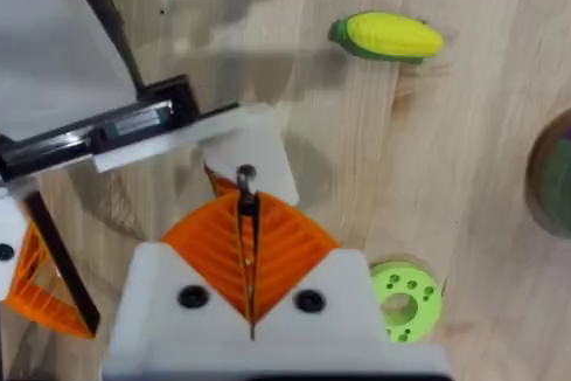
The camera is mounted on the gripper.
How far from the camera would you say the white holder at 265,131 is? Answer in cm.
It's 20.6cm away.
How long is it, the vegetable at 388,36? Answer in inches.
Maybe 3.5in.
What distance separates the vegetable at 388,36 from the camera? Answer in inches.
13.3in, roughly.
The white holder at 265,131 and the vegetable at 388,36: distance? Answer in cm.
Around 19.1cm.
